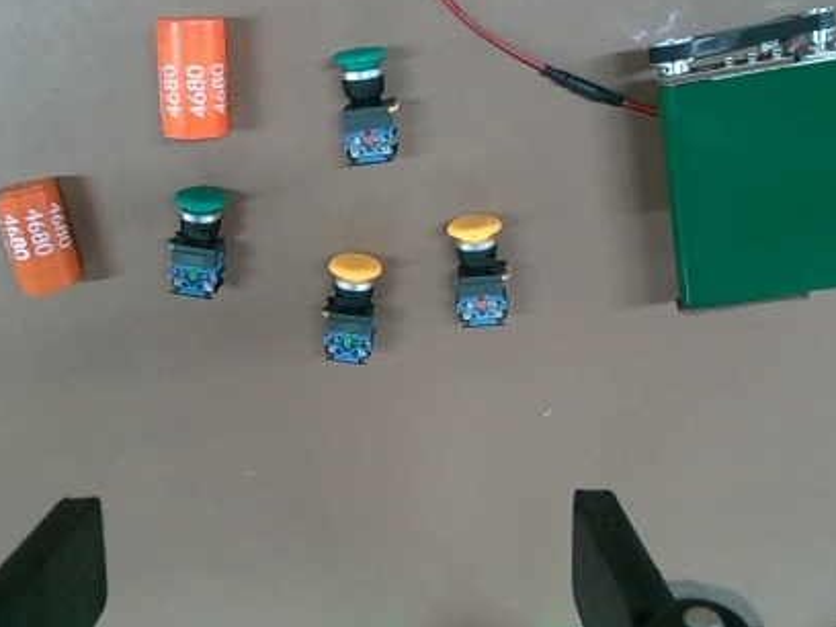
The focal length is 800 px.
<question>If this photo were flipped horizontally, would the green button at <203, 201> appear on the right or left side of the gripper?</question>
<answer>right</answer>
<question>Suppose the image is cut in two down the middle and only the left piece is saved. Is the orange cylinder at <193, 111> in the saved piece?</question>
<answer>yes</answer>
